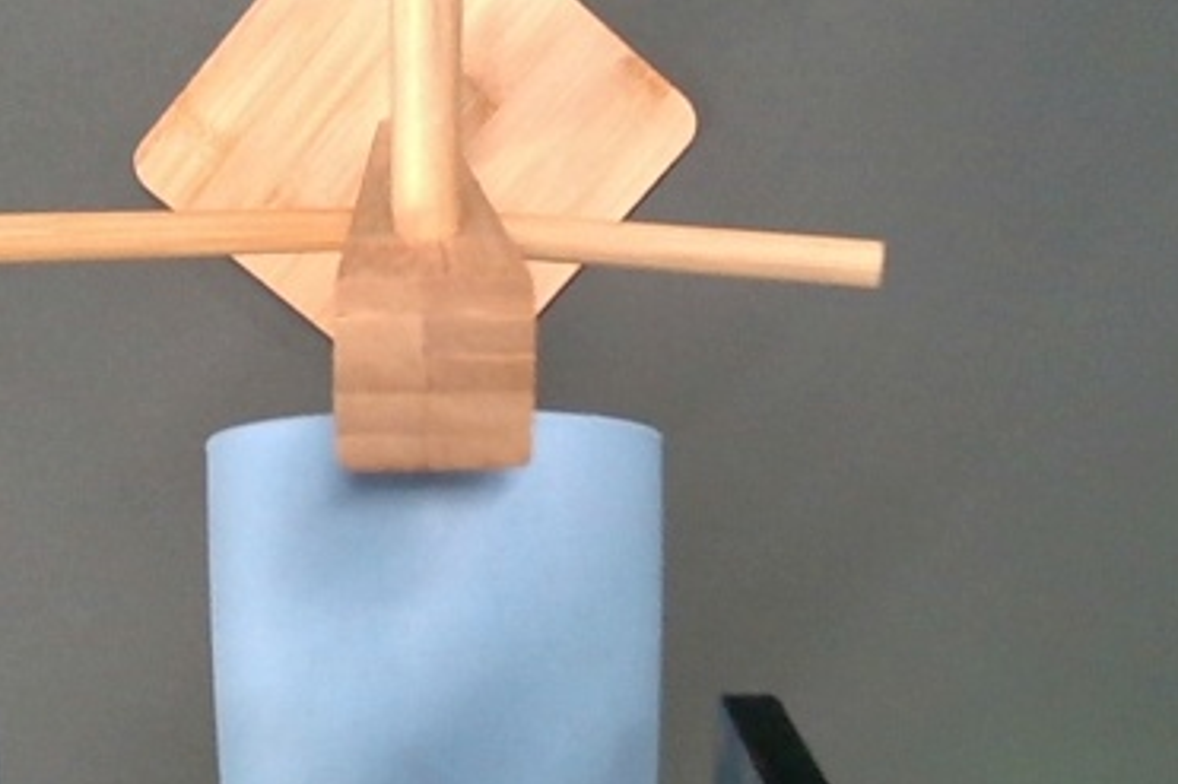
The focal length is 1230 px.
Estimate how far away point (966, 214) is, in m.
0.492
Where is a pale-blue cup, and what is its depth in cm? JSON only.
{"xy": [436, 642], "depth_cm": 17.0}
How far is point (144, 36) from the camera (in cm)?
47.5
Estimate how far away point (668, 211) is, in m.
0.490
